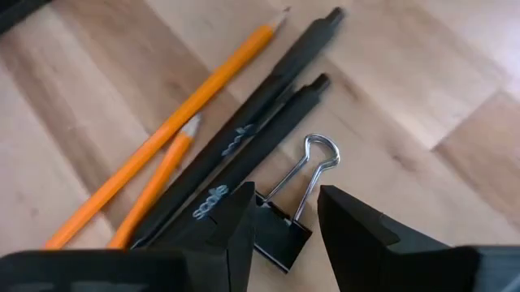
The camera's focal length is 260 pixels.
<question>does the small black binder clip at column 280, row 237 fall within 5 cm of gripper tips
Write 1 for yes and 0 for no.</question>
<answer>1</answer>
